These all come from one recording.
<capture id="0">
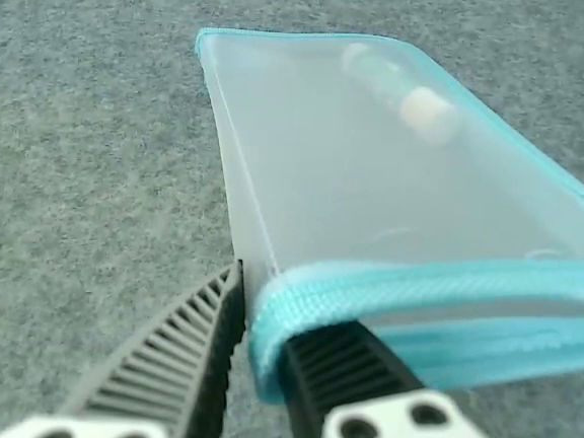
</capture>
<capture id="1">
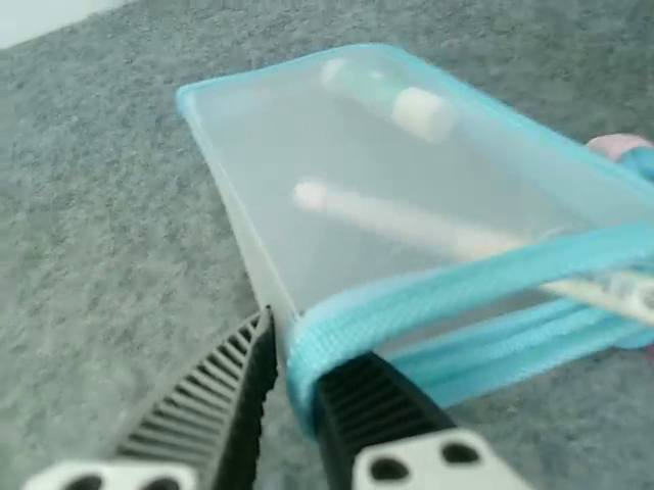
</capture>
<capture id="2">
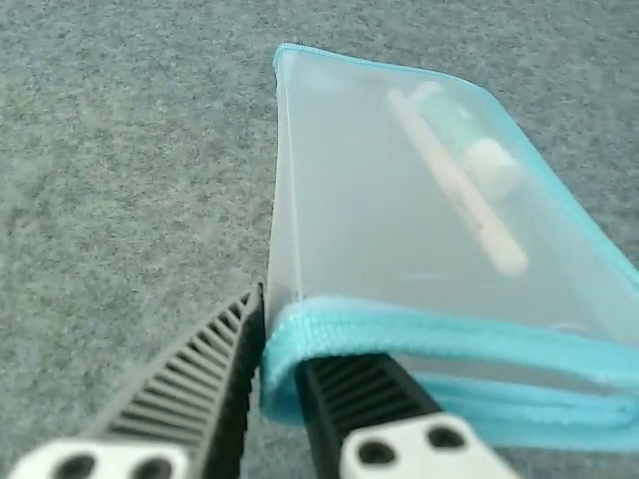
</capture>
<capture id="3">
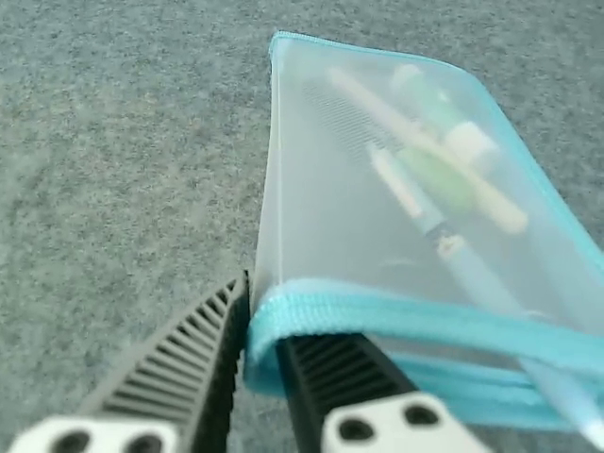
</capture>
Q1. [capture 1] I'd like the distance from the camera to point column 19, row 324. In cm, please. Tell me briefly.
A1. 20.9 centimetres, roughly.

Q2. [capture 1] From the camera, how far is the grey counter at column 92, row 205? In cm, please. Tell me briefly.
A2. 24.0 centimetres.

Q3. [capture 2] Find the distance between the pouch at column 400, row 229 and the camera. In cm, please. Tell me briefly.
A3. Depth: 20.2 centimetres.

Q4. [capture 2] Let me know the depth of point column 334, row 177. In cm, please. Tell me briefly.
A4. Looks like 21.3 centimetres.

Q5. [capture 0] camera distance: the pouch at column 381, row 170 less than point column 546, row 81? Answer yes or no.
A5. yes

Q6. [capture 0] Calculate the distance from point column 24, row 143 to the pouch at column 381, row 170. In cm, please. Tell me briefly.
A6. 17.8 centimetres or so.

